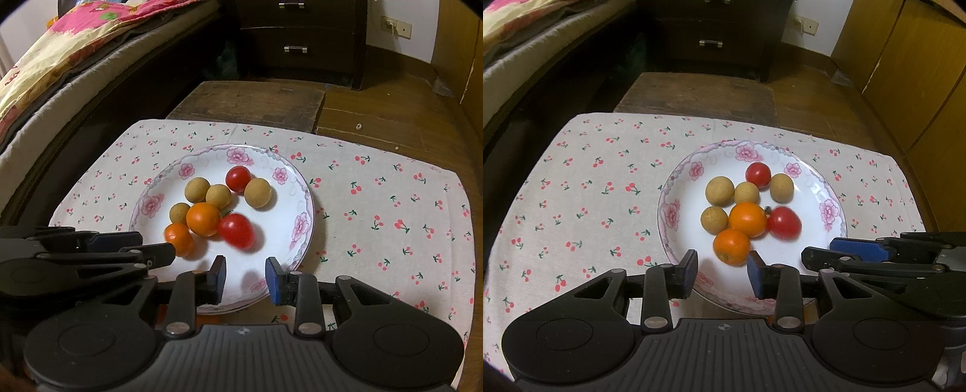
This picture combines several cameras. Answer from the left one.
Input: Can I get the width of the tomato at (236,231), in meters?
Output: Around 0.037 m across.
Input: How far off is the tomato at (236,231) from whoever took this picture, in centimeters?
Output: The camera is 19.6 cm from the tomato at (236,231).
